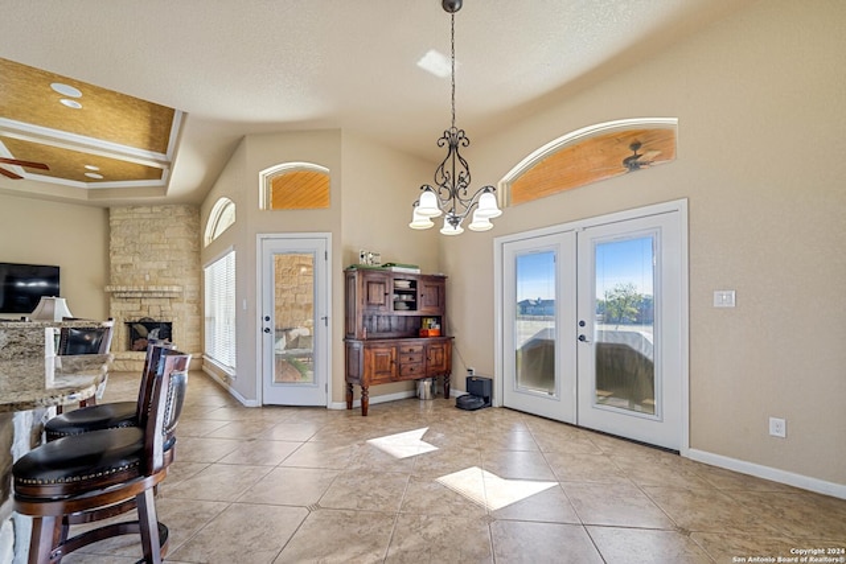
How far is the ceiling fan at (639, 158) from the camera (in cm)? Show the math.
Opposite edges: (629, 144), (657, 156)
Physical span ≈ 27.7 cm
Span in pixels = sqrt((657 - 629)^2 + (156 - 144)^2) = 30 px
Focal length ≈ 380 px
Depth = focal length * physical span / span in pixels = 380 * 27.7 / 30 = 350.9 cm
